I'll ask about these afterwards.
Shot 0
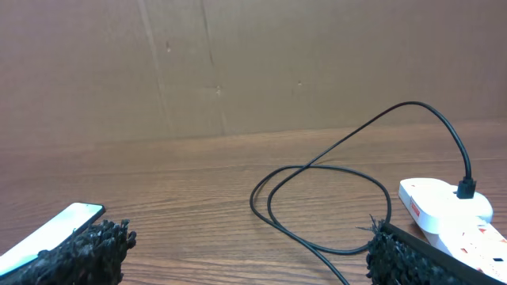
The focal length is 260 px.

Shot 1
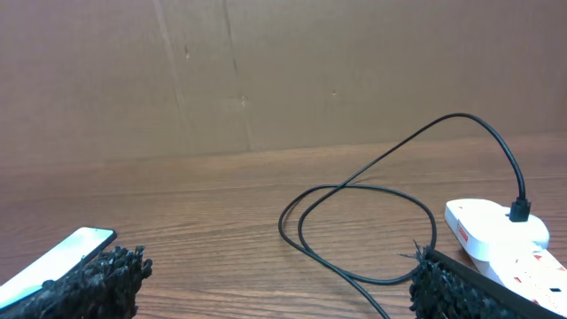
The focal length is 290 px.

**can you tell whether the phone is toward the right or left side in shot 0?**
Left.

